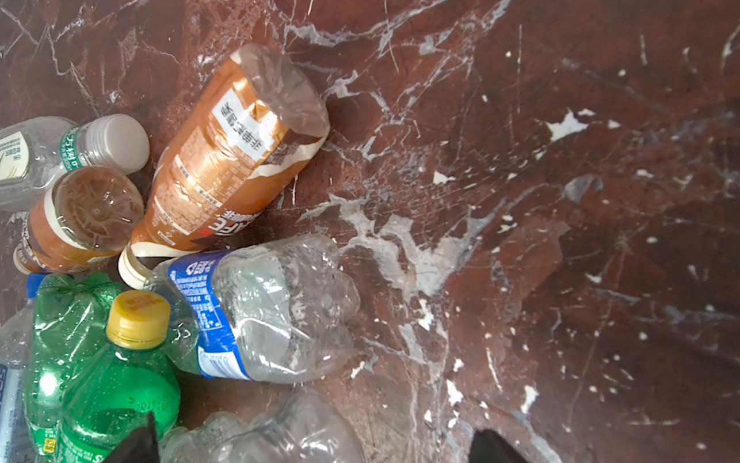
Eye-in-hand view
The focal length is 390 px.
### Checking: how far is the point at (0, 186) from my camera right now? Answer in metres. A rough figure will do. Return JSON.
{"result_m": 0.26}

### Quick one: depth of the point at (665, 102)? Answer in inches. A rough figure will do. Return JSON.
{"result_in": 6}

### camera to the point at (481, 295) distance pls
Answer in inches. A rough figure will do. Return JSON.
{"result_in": 7}

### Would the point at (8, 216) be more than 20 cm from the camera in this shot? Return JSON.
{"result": true}

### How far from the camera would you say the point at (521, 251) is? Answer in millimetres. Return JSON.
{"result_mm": 168}

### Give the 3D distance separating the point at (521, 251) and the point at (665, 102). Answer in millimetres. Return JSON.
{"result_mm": 67}

